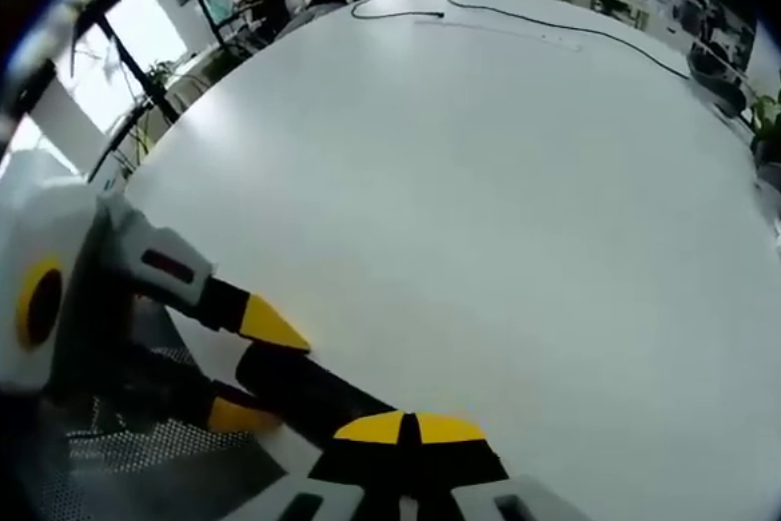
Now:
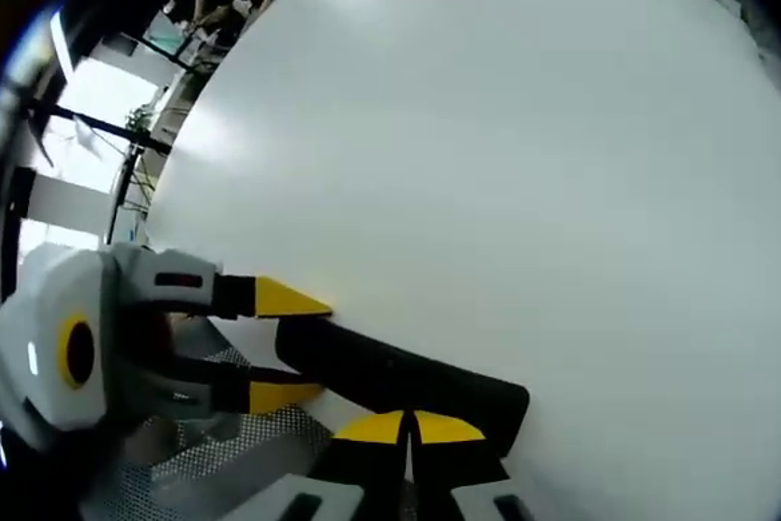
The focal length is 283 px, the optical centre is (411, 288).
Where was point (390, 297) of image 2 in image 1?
[362, 348]
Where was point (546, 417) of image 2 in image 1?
hidden
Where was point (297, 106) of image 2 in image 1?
[317, 128]
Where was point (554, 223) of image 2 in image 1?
[534, 316]
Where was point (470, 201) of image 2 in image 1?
[462, 277]
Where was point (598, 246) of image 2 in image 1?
[569, 344]
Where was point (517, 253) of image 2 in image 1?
[495, 336]
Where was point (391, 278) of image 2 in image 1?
[368, 331]
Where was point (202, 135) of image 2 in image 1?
[213, 118]
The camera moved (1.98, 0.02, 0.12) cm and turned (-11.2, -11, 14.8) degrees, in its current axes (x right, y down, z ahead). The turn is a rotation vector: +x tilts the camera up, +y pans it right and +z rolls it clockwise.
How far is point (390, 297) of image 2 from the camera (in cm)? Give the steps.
Match in image 1: (362, 348)
Lens distortion: small
With the camera's turn undone = (362, 348) rotated by (11.2, 11, -14.8) degrees = (426, 295)
Shift in x = 426 - 390 = 36 px
Pixels from centre = 426 - 411 = 15 px
Depth = (focal length * move right - pixels from centre * move ahead) / shift = (283 * 1.98 - 15 * 0.12) / 36 = (560.34 - 1.8) / 36 = 558.54 / 36 = 15.5 cm
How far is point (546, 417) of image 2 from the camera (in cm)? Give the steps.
Match in image 1: hidden, so can't triangulate
Depth by eye: about 11.6 cm
